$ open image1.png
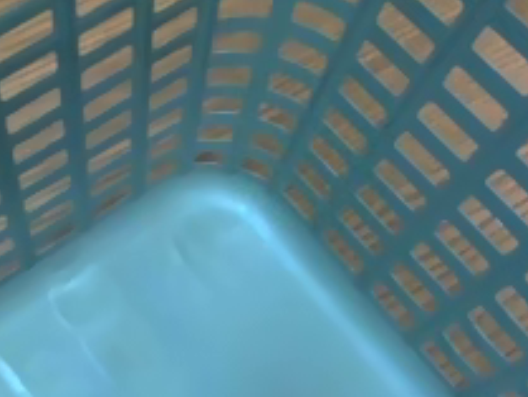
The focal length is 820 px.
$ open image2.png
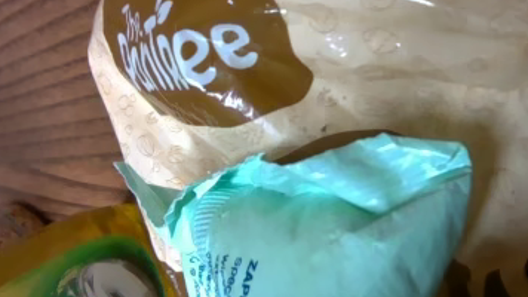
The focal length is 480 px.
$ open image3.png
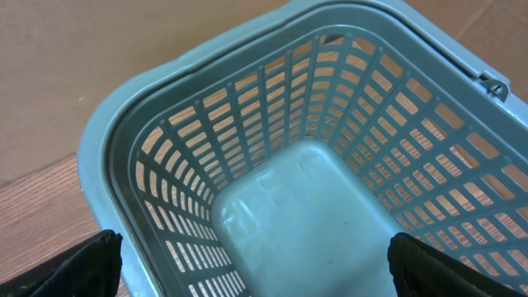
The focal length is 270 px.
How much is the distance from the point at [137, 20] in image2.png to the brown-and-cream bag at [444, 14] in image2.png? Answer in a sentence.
As the crow flies, the point at [137, 20] in image2.png to the brown-and-cream bag at [444, 14] in image2.png is 7.2 centimetres.
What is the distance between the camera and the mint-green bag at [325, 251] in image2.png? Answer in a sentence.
The distance from the camera to the mint-green bag at [325, 251] in image2.png comes out to 7.4 centimetres.
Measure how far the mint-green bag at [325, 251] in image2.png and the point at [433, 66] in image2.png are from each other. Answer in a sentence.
The vector from the mint-green bag at [325, 251] in image2.png to the point at [433, 66] in image2.png has a length of 4.1 centimetres.
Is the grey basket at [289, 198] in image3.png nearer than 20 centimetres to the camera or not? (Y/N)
N.
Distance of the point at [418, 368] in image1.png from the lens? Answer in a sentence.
From the lens, the point at [418, 368] in image1.png is about 44.1 centimetres away.
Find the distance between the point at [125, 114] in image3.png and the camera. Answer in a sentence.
In camera coordinates, the point at [125, 114] in image3.png has a depth of 19.2 centimetres.
